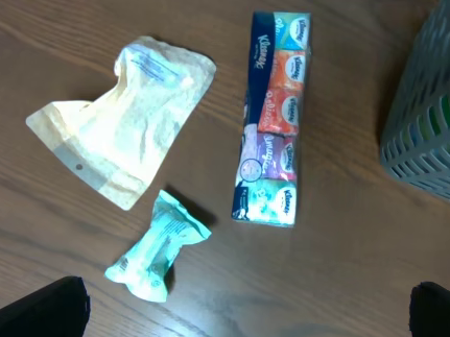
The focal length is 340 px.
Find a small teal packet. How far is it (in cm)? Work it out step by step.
Pixel: (158, 245)
Edge pixels: (130, 293), (186, 211)
Size in pixels = √((186 − 130)² + (293 − 211)²) = 99 px
True size ≈ 11.6 cm
Depth = focal length × true size / size in pixels = 340 × 11.6 / 99 = 39.8 cm
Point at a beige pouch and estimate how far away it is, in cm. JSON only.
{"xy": [126, 114], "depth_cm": 42.3}
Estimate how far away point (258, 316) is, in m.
0.424
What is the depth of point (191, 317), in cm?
42.4
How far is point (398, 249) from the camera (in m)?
0.437
